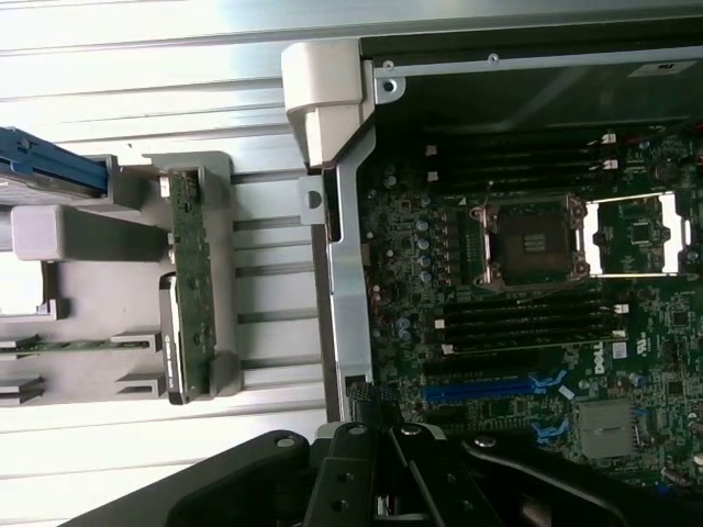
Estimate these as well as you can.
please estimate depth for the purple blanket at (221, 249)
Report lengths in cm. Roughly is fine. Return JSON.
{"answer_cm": null}
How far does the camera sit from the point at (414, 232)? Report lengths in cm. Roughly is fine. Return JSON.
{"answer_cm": 35}
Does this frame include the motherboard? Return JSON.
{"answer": true}
